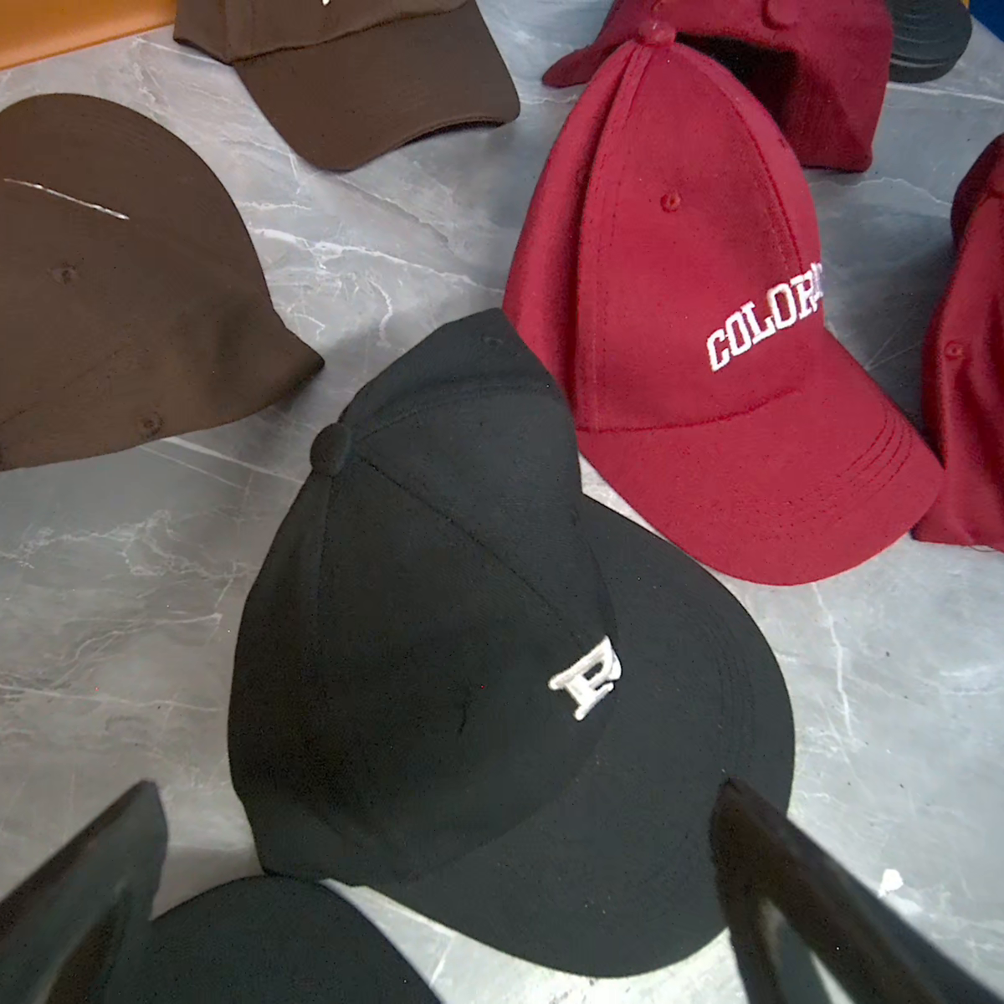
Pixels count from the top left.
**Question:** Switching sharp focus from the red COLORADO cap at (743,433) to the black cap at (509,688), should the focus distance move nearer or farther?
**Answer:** nearer

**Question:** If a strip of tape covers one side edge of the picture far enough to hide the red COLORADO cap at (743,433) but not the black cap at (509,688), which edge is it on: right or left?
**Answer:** right

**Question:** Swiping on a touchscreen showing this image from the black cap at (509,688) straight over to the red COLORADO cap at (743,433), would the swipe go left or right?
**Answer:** right

